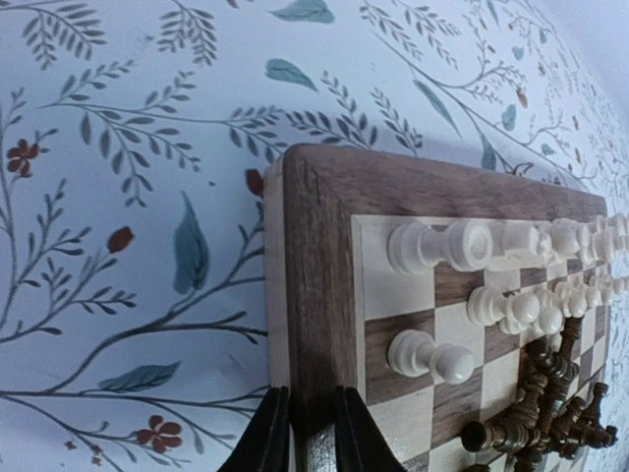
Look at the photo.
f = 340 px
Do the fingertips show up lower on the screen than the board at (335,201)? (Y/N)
Y.
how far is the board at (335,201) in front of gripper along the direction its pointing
33 mm or so.
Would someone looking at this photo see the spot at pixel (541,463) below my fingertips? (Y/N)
Y.
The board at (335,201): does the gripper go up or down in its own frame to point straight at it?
Go up.
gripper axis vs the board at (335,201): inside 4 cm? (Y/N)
N.
